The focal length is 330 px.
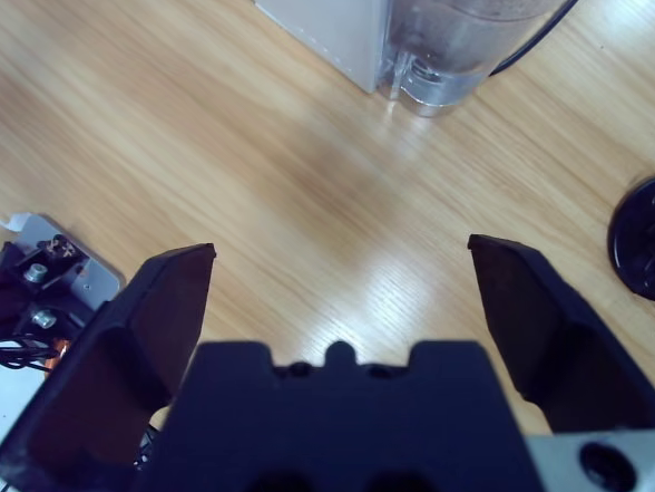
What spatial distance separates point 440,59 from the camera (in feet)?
0.633

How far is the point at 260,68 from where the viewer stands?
0.300 metres

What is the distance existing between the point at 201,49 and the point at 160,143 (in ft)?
0.294

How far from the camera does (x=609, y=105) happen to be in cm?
27.3

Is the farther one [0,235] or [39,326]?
[0,235]

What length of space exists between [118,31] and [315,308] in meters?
0.307

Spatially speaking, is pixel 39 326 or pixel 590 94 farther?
pixel 39 326

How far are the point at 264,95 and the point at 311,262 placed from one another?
6.04 inches

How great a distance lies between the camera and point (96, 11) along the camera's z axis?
309 millimetres

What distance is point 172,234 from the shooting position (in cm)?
31.6

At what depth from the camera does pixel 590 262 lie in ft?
0.926

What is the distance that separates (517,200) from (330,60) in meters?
0.200

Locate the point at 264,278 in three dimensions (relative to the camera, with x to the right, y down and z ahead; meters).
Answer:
(-0.059, 0.030, 0.310)

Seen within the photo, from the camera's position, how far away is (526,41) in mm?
276

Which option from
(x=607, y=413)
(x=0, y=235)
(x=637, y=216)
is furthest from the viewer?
(x=0, y=235)

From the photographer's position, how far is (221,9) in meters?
0.300

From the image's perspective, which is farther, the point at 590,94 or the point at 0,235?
the point at 0,235

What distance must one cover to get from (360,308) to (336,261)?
49 millimetres

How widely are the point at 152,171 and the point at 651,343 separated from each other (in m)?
0.483

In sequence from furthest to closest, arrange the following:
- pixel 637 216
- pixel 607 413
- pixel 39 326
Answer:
1. pixel 39 326
2. pixel 637 216
3. pixel 607 413

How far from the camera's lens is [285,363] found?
0.312 m

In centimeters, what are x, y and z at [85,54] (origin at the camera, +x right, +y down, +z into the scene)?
(-22.2, -17.5, 31.3)

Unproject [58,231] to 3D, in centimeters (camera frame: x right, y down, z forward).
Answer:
(-25.3, -1.3, 31.8)
